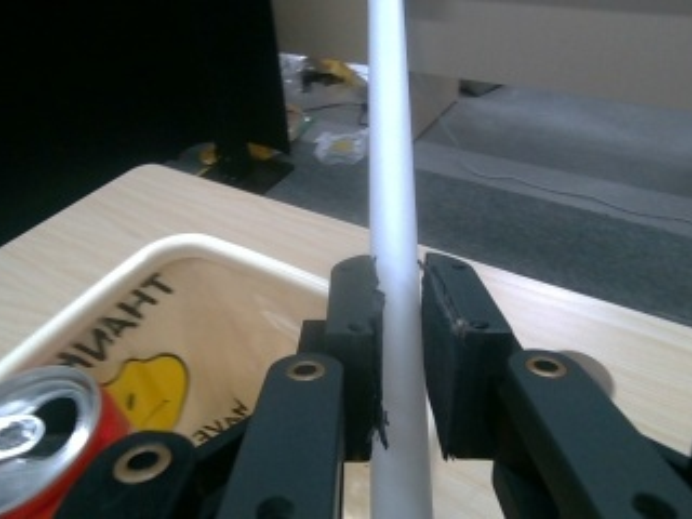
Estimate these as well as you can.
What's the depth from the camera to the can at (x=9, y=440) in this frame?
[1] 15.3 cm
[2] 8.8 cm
1
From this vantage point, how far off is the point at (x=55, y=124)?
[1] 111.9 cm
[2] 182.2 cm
1
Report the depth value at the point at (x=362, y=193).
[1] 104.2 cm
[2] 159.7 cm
2
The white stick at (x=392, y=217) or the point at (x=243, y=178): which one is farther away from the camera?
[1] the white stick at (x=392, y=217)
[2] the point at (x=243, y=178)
2
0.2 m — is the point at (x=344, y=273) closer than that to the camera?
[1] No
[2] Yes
2
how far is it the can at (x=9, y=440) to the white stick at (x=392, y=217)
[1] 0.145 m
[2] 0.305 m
1
